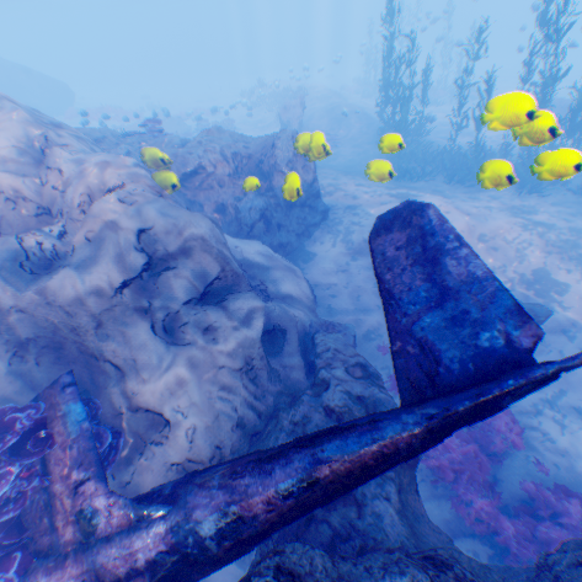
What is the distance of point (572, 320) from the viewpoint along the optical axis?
11679mm

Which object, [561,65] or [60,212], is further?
[561,65]

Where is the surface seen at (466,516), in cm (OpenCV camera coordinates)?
(359, 463, 834)

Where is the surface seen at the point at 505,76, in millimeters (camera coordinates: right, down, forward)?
(24455, -24658, 47044)

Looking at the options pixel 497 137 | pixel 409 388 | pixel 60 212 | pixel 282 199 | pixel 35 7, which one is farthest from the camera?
pixel 35 7

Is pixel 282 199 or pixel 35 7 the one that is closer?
pixel 282 199

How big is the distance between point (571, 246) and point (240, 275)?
11499 mm

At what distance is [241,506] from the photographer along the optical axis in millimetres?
4038

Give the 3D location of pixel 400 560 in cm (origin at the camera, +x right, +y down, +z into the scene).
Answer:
(112, 278, 414)

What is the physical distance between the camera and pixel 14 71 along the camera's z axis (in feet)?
113

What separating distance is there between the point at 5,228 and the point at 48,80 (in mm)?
37400

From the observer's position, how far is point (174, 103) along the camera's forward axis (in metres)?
44.7

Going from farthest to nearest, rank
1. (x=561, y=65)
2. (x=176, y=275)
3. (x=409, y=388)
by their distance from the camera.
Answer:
(x=561, y=65) > (x=176, y=275) > (x=409, y=388)

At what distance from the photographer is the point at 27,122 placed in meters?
9.63

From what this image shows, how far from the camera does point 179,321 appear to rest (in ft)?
22.7

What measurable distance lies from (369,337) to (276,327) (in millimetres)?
3902

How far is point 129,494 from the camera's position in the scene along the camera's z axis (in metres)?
6.02

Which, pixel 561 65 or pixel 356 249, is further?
pixel 561 65

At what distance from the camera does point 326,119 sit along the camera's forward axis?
25.9 m

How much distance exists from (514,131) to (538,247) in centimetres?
849

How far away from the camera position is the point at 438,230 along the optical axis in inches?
201

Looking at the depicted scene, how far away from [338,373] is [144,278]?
12.5 ft

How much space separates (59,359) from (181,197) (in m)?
4.74
